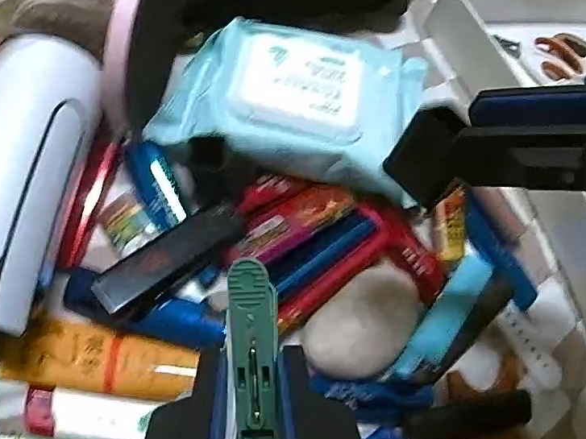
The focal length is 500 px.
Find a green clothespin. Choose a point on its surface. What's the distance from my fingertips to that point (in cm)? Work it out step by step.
Where the fingertips would meet: at (246, 365), depth ≈ 13.1 cm
Green clothespin: at (254, 308), depth ≈ 11.7 cm
Forward = object depth - fingertip depth = 11.7 - 13.1 = -1.4 cm
Right of the fingertips ≈ 0.2 cm
Down from the fingertips ≈ -1.8 cm
Total distance = sqrt(forward^2 + right^2 + down^2) = sqrt((-1.4)^2 + 0.2^2 + (-1.8)^2) = 2.3 cm
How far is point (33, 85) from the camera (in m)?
0.197
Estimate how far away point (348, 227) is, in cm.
25.5
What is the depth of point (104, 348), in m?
0.208
